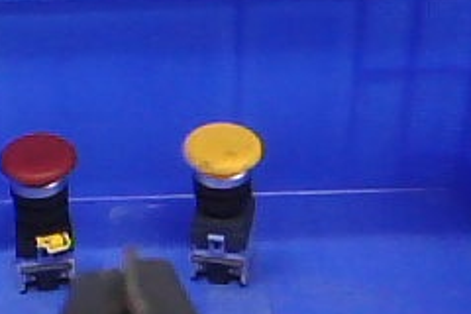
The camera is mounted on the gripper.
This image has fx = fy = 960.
What's the distance from my viewpoint to the yellow button near <222, 150>? Tell me briefly.
=> The yellow button near <222, 150> sits 46.9 cm from the camera.
The yellow button near <222, 150> — how wide is it in reality? Tell me briefly.
=> The width of the yellow button near <222, 150> is 3.8 cm.
Would you mind estimating how wide the red button near <36, 159> is? Tell me briefly.
=> The red button near <36, 159> is roughly 3.7 cm across.
